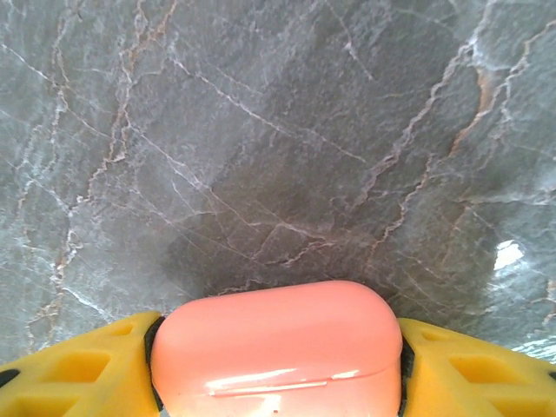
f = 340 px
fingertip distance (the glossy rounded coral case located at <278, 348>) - 0.02 m
